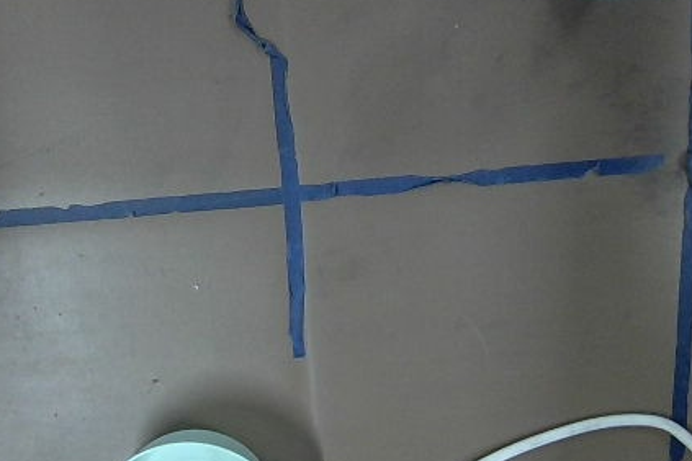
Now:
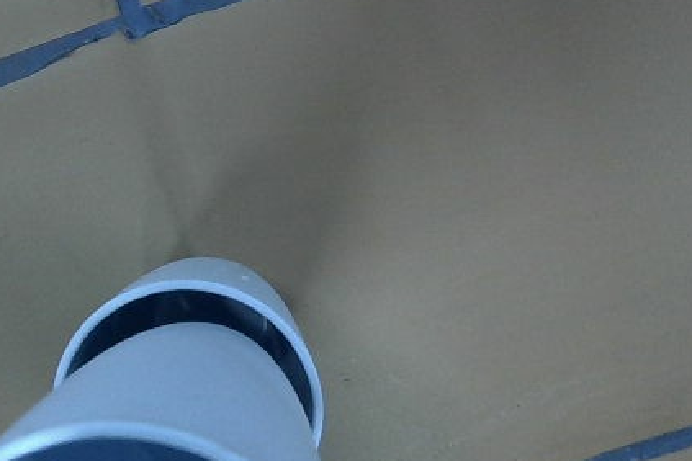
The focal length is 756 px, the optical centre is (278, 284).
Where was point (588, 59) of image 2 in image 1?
out of view
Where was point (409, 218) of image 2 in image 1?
out of view
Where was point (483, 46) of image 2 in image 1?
out of view
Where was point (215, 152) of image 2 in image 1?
out of view
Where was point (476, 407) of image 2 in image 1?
[16, 143]
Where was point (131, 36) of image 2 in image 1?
out of view
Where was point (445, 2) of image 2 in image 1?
out of view
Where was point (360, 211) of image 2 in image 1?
out of view
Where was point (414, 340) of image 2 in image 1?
out of view
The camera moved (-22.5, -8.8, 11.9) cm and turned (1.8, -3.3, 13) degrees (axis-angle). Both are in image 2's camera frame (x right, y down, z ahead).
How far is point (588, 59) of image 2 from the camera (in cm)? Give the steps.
Match in image 1: out of view, so can't triangulate
Estimated depth ≈ 29.7 cm
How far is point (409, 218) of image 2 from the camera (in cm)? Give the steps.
Match in image 1: out of view, so can't triangulate
Estimated depth ≈ 31.0 cm
